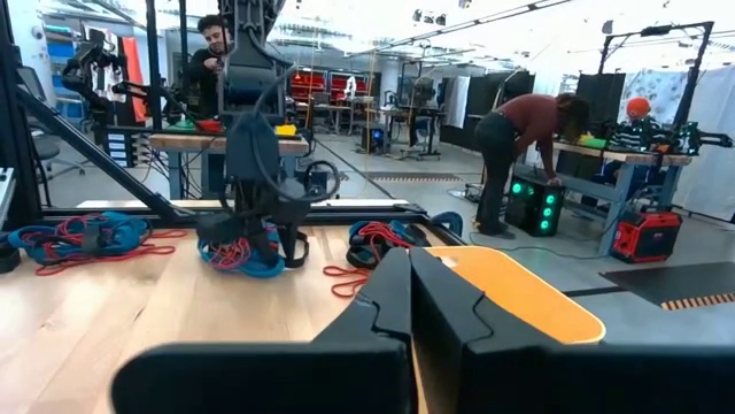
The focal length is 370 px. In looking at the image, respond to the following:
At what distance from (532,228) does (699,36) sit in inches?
97.25

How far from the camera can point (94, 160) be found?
25.03 inches

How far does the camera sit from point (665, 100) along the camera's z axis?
11.922 ft

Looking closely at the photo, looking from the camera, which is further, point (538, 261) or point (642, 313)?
point (538, 261)

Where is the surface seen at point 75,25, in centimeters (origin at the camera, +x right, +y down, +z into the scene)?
(-316.6, -195.1, 403.1)

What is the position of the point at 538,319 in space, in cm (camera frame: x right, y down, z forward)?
(18.8, 12.4, 40.6)

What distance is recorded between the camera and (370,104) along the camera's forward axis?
205.69 inches

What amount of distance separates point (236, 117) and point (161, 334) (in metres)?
0.25

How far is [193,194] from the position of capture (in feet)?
6.59

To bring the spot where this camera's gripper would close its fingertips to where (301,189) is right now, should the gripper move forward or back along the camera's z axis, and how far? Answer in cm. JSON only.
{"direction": "forward", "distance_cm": 38.6}

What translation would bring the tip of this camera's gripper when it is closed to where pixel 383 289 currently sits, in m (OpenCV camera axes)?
(-0.007, -0.001, -0.031)

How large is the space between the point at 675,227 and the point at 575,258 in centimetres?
84.4

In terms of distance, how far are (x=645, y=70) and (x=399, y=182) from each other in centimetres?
278.0

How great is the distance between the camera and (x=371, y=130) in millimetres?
5455

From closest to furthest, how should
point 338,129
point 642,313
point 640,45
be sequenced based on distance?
point 642,313
point 640,45
point 338,129

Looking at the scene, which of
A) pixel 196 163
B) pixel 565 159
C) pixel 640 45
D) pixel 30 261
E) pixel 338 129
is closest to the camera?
pixel 30 261

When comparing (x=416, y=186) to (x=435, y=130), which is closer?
(x=416, y=186)

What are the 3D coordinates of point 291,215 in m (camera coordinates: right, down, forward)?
(-0.099, 0.013, 0.494)

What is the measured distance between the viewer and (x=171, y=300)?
18.06 inches

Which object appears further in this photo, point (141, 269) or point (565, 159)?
point (565, 159)

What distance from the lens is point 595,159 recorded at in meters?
3.24

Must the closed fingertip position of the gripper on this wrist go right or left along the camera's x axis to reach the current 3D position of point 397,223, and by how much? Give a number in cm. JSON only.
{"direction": "right", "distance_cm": 5.1}

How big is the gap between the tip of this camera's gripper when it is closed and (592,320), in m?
0.32

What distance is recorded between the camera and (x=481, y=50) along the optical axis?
525.4 centimetres

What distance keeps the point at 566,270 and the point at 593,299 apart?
0.41 meters

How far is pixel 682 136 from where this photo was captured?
3035mm

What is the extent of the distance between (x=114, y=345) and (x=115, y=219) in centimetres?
31.1
